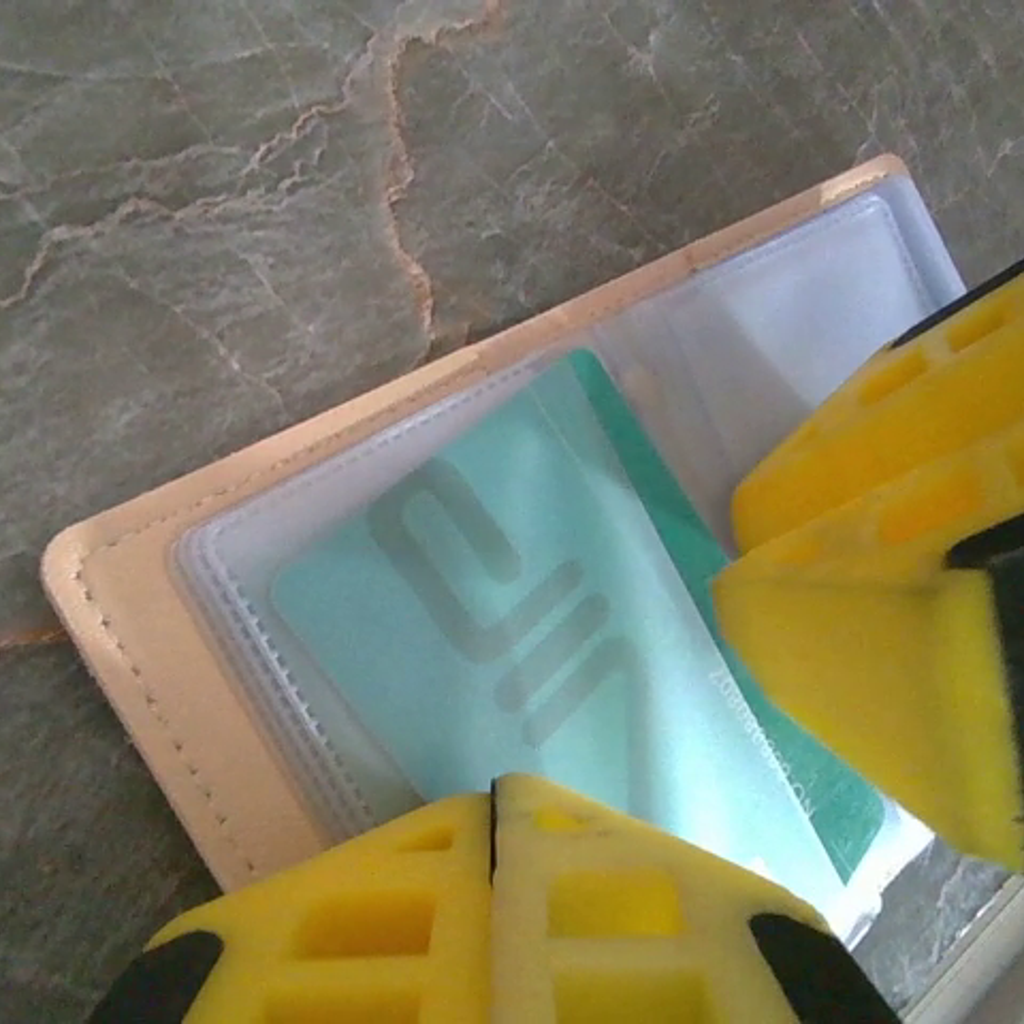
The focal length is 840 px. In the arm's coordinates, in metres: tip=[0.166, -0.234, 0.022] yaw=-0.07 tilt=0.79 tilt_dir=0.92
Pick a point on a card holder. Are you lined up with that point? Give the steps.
Card holder: pixel (146, 641)
Spot straight below the gripper: (457, 808)
Gap right in the picture ≈ -0.038 m
Gap up in the picture ≈ 0.020 m
Picture right, in the arm's axes = (cos(yaw), sin(yaw)) = (cos(-0.07), sin(-0.07)) = (0.998, -0.070)
Picture up, in the arm's axes = (-sin(yaw), cos(yaw)) = (0.070, 0.998)
Move = gap right · picture right + gap up · picture up = -0.038 · (0.998, -0.070) + 0.020 · (0.070, 0.998) = (-0.037, 0.023) m
New position = tip + move = (0.166, -0.234) + (-0.037, 0.023) = (0.129, -0.211) m
Distance to move = √((-0.037)² + 0.023²) = 0.044 m
Lined up (within 0.02 m)? 0.044 ≥ 0.02, so no
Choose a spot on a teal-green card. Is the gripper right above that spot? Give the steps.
Teal-green card: pixel (530, 641)
Spot straight below the gripper: (457, 808)
Gap right in the picture ≈ 0.007 m
Gap up in the picture ≈ 0.021 m
Picture right, in the arm's axes = (cos(yaw), sin(yaw)) = (cos(-0.07), sin(-0.07)) = (0.998, -0.070)
Picture up, in the arm's axes = (-sin(yaw), cos(yaw)) = (0.070, 0.998)
Move = gap right · picture right + gap up · picture up = 0.007 · (0.998, -0.070) + 0.021 · (0.070, 0.998) = (0.008, 0.020) m
New position = tip + move = (0.166, -0.234) + (0.008, 0.020) = (0.174, -0.214) m
Distance to move = √(0.008² + 0.020²) = 0.022 m
Lined up (within 0.02 m)? 0.022 ≥ 0.02, so no
